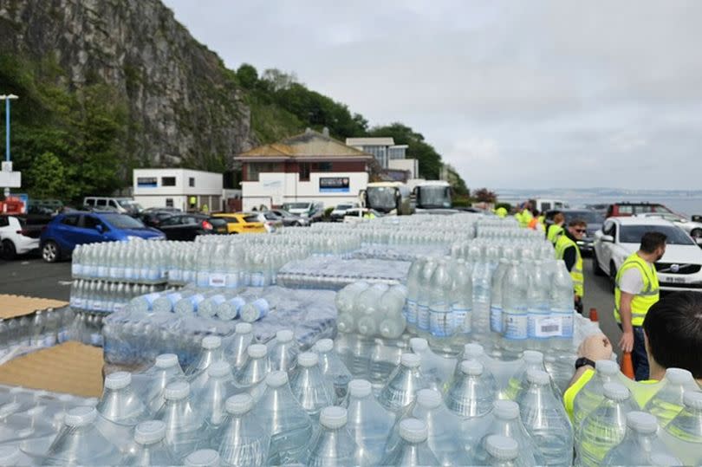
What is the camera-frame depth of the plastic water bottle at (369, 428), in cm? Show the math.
Edges: (365, 379), (376, 465)
True span parallel to the image plane ≈ 33.5 cm
Apparent span = √((376 - 365)² + (465 - 379)²) = 87 px
Focal length ≈ 440 px
Depth = focal length × true span / apparent span = 440 × 33.5 / 87 = 169.4 cm
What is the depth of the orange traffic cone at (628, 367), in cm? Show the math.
Edges: (625, 352), (628, 377)
True span parallel to the image plane ≈ 30.2 cm
Apparent span = √((628 - 625)² + (377 - 352)²) = 25 px
Depth = focal length × true span / apparent span = 440 × 30.2 / 25 = 531.5 cm
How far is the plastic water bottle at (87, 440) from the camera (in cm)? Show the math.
Edges: (45, 457), (120, 457)
True span parallel to the image plane ≈ 25.5 cm
Apparent span = 120 - 45 = 75 px
Depth = focal length × true span / apparent span = 440 × 25.5 / 75 = 149.6 cm
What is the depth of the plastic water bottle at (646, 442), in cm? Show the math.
Edges: (602, 463), (680, 463)
True span parallel to the image plane ≈ 25.2 cm
Apparent span = 680 - 602 = 78 px
Depth = focal length × true span / apparent span = 440 × 25.2 / 78 = 142.2 cm
